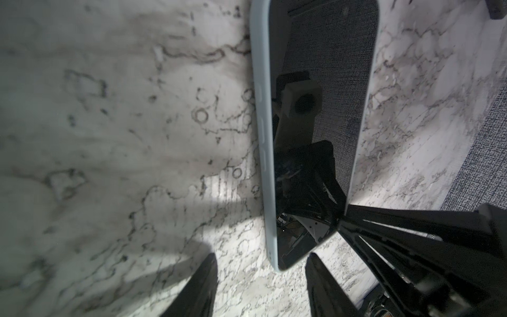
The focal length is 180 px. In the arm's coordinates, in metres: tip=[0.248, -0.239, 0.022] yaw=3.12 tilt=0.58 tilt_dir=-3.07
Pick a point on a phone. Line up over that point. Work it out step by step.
Phone: pixel (312, 40)
Going straight down, the gripper lands at: (243, 242)
Gap right in the picture ≈ 0.030 m
Gap up in the picture ≈ 0.098 m
Picture right, in the arm's axes = (cos(yaw), sin(yaw)) = (cos(3.12), sin(3.12)) = (-1.000, 0.022)
Picture up, in the arm's axes = (-sin(yaw), cos(yaw)) = (-0.022, -1.000)
Move = gap right * picture right + gap up * picture up = 0.030 * (-1.000, 0.022) + 0.098 * (-0.022, -1.000) = (-0.032, -0.097) m
New position = tip + move = (0.248, -0.239) + (-0.032, -0.097) = (0.216, -0.336) m
Distance to move = sqrt((-0.032)^2 + (-0.097)^2) = 0.102 m
Already lined up (within 0.02 m)? 0.102 >= 0.02, so no
